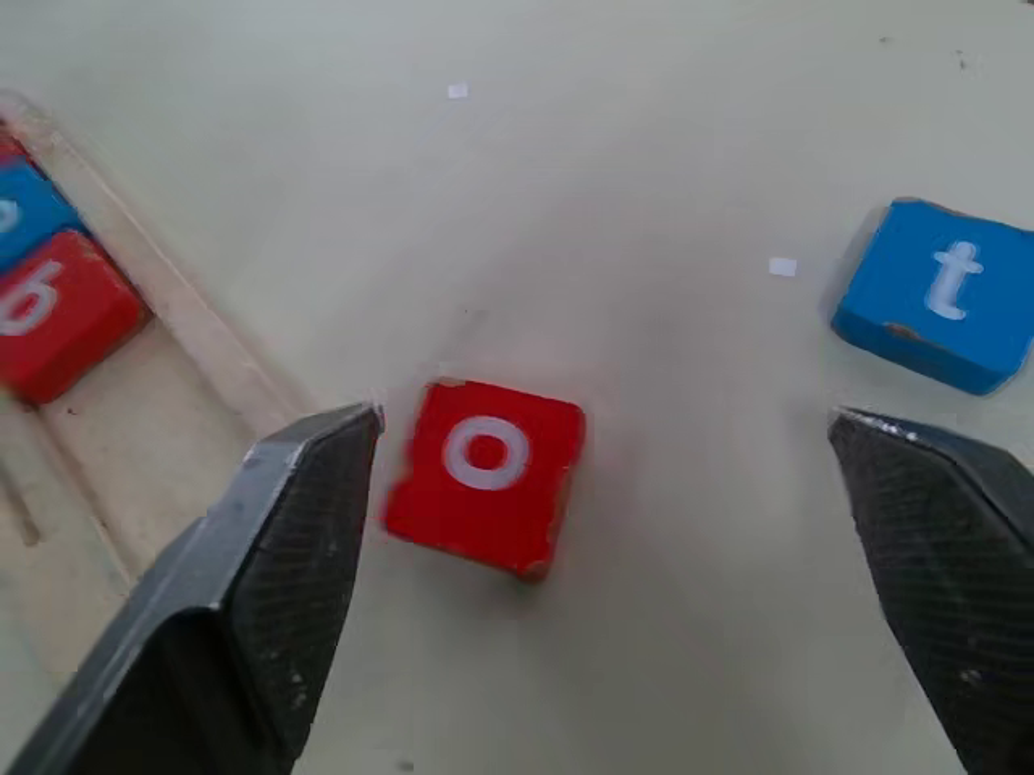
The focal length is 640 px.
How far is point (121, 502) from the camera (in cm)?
12.2
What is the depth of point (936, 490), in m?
0.07
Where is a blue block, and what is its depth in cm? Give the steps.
Position in the image: (939, 299)
Opposite edges: (916, 371), (977, 220)
Size in the image = √((977 - 916)² + (371 - 220)²) = 163 px
True size ≈ 3.0 cm
Depth = focal length × true size / size in the image = 640 × 3.0 / 163 = 11.8 cm
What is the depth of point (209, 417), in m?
0.13
